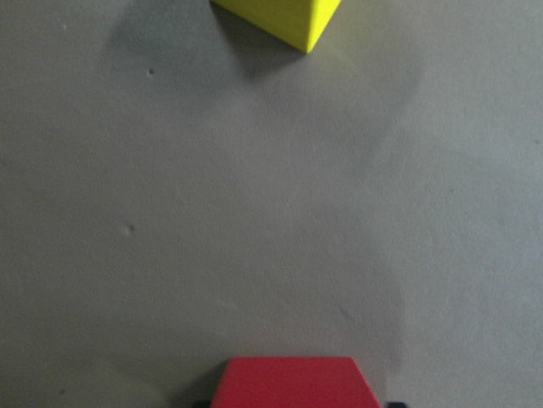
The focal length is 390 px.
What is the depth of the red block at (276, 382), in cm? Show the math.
True size ≈ 4.8 cm
Edge pixels: (221, 382), (366, 382)
Apparent size = 366 − 221 = 145 px
Depth = focal length × true size ÷ apparent size = 390 × 4.8 ÷ 145 = 12.9 cm
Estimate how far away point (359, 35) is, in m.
0.17
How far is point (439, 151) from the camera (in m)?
0.16
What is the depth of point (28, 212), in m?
0.16
